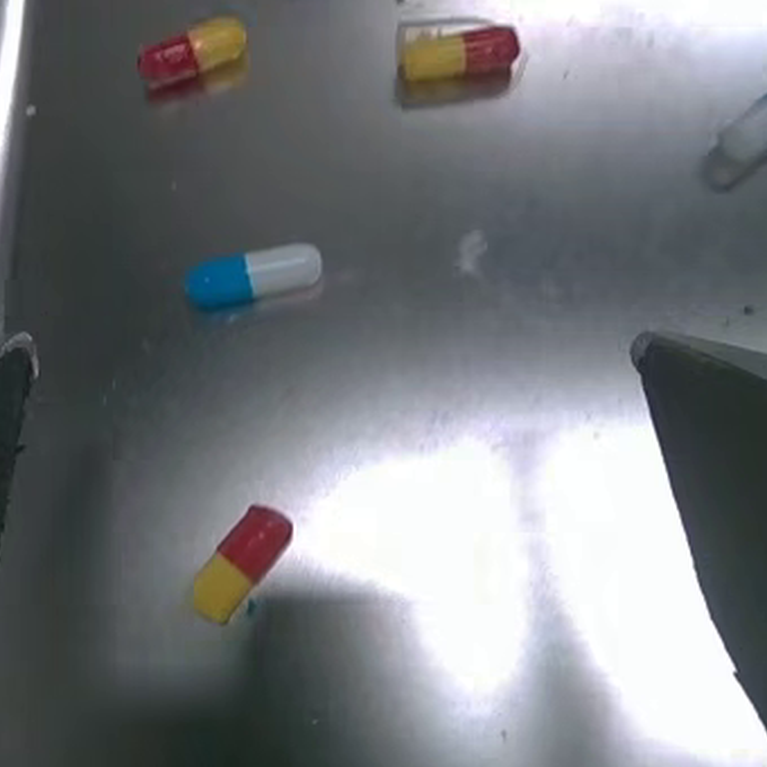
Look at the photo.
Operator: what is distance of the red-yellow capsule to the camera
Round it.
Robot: around 13 centimetres
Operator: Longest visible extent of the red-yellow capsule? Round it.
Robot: around 2 centimetres
